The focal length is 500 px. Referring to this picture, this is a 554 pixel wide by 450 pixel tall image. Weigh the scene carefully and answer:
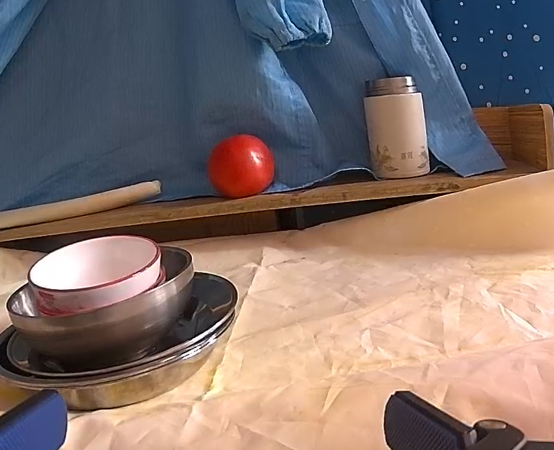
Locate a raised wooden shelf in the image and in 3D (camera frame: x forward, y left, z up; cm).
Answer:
(287, 198), at (51.6, -1.1, 2.7)

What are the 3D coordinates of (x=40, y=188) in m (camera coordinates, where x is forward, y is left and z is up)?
(0.583, 0.299, 0.052)

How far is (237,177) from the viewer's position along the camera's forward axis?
52.3 centimetres

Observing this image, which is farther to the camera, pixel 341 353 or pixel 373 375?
pixel 341 353

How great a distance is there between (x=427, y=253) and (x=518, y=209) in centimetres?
10.5

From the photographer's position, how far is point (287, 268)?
0.49m

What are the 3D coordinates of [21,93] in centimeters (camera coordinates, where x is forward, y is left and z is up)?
(55.4, 31.7, 17.4)

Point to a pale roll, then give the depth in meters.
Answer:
(72,206), 0.558 meters

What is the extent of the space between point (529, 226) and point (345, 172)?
22.1cm

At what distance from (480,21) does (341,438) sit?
0.56 metres

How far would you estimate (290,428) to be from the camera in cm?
20.0

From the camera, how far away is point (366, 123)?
1.799 ft

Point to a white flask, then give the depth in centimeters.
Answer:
[398, 128], 52.0 centimeters

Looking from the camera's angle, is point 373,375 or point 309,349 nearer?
point 373,375

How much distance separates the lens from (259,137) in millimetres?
571

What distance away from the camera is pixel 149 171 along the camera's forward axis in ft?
1.98

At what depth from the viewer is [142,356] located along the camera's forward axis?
0.890 feet

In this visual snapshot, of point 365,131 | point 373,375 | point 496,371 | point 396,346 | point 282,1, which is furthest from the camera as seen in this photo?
point 365,131

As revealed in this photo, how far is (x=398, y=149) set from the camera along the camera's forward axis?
52.5 centimetres

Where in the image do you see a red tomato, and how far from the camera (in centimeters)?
[241, 166], 52.1 centimeters

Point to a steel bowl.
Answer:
[113,322]

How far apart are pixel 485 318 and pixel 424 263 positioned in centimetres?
13.9
